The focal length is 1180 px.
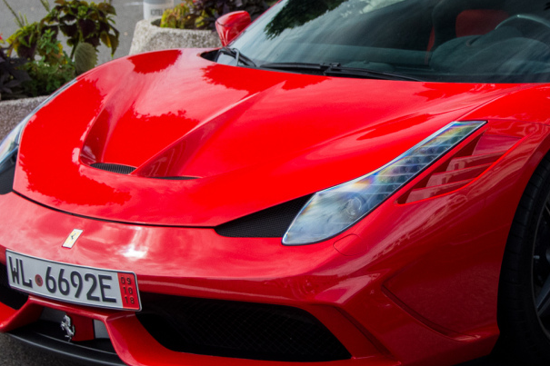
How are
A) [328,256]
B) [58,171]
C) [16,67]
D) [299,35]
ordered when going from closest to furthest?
[328,256]
[58,171]
[299,35]
[16,67]

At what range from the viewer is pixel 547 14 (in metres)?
3.82

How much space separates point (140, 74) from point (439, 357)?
1.59 m

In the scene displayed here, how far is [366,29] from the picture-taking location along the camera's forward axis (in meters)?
4.04

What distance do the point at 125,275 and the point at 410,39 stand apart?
1.39 metres

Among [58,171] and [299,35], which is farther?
[299,35]

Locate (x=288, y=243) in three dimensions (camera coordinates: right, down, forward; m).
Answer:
(0.03, 0.15, 2.96)

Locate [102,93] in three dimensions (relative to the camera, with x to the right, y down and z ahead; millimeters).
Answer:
(-575, -303, 4006)

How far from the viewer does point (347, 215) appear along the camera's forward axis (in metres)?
2.98

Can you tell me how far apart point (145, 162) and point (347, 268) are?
2.51ft

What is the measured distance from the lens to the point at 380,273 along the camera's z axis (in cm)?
292

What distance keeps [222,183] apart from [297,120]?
14.9 inches

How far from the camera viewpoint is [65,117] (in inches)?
152

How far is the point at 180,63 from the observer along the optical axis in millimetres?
4201

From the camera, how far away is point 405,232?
117 inches

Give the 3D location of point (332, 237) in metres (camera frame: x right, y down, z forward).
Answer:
(0.14, 0.14, 2.94)

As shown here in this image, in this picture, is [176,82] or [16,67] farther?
[16,67]

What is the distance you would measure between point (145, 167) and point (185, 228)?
1.12 ft

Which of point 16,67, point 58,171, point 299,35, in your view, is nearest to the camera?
point 58,171

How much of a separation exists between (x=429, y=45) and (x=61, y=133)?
47.7 inches

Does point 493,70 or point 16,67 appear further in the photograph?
point 16,67

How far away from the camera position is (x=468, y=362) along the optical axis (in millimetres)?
3553

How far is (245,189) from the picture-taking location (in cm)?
311
